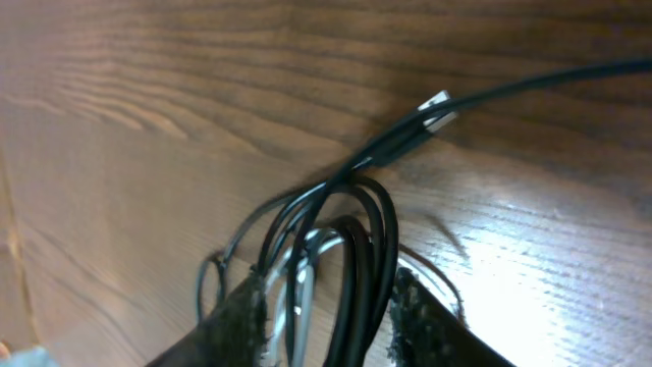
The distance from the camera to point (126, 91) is 28 cm.
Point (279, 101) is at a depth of 18 cm.
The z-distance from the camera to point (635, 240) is 11 cm.
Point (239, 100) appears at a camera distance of 20 cm.
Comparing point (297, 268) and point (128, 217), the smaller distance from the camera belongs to point (297, 268).
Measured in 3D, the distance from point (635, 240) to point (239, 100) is 19 cm.
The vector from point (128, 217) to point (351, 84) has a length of 27 cm.
